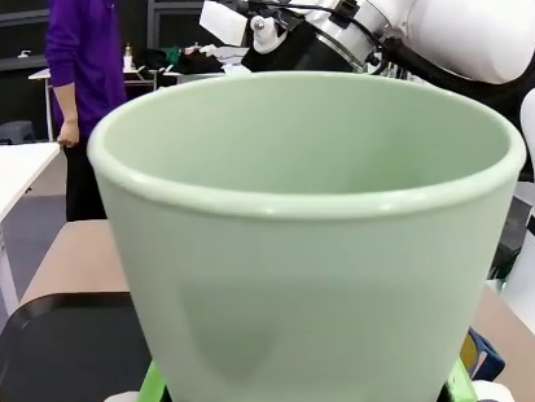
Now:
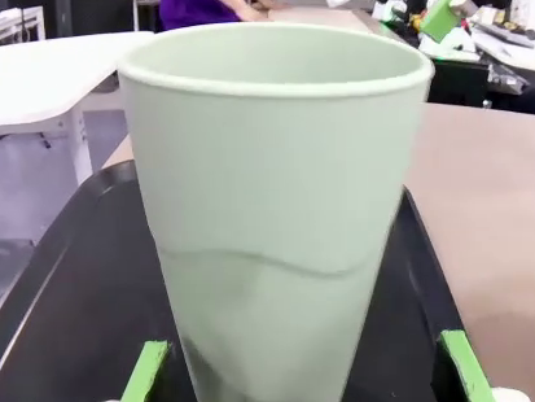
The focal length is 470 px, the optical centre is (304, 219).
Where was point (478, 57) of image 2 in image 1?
hidden
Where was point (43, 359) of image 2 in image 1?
out of view
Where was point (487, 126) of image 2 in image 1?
hidden
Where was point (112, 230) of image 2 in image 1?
[33, 353]
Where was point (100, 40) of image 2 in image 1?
[13, 152]
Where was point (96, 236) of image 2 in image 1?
[22, 358]
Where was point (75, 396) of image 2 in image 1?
out of view
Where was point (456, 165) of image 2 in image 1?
hidden
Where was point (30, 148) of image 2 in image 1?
out of view
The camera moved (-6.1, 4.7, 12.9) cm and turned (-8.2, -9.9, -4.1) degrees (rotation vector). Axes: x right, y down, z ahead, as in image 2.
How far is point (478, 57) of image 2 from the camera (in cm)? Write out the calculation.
In image 1: hidden, so can't triangulate
Depth by eye ~ 148.5 cm
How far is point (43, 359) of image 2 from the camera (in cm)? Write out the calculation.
In image 1: out of view, so can't triangulate
Depth by eye ~ 21.8 cm
